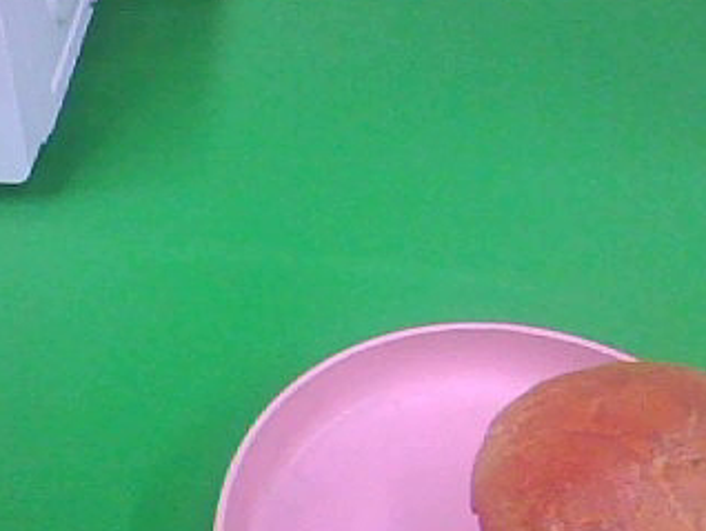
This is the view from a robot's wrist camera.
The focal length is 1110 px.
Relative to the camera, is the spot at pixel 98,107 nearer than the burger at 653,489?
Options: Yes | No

No

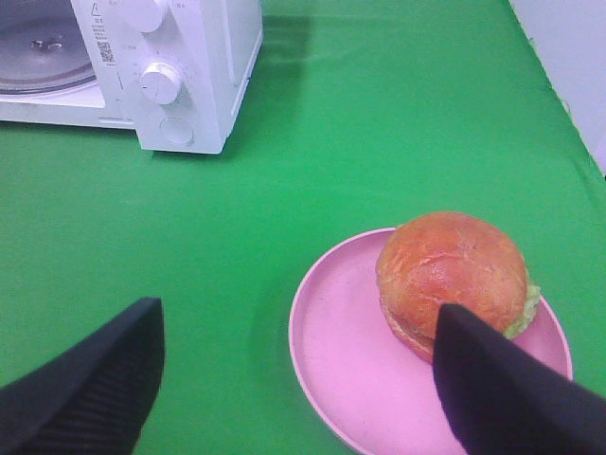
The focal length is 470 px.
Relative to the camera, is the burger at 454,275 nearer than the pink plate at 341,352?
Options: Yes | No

Yes

